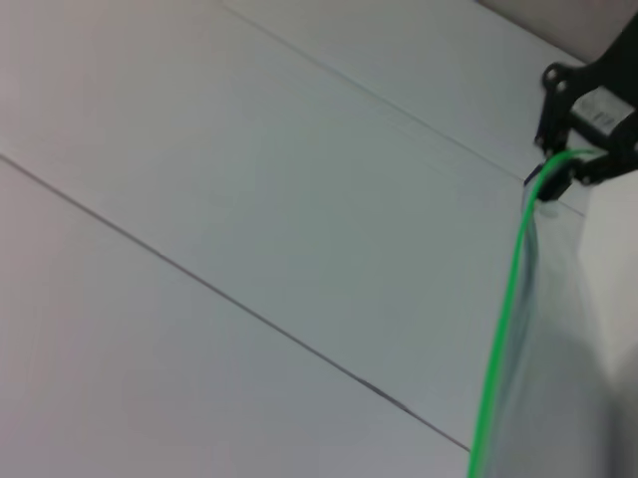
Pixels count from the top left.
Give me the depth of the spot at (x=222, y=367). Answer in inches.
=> Depth: 19.8 in.
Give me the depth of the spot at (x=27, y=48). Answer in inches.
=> Depth: 24.4 in.
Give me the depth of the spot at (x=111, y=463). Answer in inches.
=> Depth: 17.4 in.
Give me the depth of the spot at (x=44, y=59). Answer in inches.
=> Depth: 24.3 in.
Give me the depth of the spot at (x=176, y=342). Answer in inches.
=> Depth: 19.8 in.
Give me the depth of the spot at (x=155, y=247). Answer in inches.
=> Depth: 21.4 in.
